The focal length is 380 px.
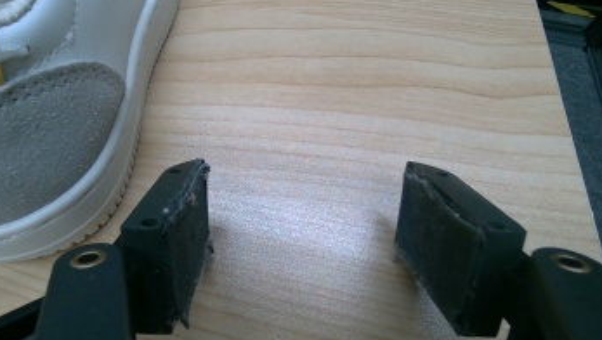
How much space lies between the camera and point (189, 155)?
4.71 inches

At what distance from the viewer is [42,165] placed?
7.8 centimetres

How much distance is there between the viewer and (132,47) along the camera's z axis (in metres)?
0.112

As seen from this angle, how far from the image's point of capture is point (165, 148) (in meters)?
0.120

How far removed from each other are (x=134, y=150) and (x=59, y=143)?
0.112 feet

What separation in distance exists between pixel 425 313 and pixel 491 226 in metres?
0.044

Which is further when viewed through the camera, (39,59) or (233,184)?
(233,184)

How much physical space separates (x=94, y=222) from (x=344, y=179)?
7.4cm

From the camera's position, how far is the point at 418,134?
13.0cm

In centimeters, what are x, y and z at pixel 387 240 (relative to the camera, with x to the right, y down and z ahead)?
(2.5, 2.0, 11.1)

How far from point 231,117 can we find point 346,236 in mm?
55

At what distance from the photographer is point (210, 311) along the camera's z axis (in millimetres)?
97

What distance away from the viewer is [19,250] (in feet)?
0.284

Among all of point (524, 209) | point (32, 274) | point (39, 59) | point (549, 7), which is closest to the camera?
point (39, 59)

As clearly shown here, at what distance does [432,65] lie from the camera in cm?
14.7

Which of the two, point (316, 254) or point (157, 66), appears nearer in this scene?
point (316, 254)

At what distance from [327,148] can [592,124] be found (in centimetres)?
108.8

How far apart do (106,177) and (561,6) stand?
1.343 metres

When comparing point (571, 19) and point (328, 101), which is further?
point (571, 19)

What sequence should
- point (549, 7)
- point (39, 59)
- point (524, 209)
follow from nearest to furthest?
point (39, 59) → point (524, 209) → point (549, 7)

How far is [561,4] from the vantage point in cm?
109.7

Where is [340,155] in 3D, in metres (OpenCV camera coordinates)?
(0.013, -0.005, 0.124)

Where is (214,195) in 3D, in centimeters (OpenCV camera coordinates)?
(-2.7, 0.8, 11.3)
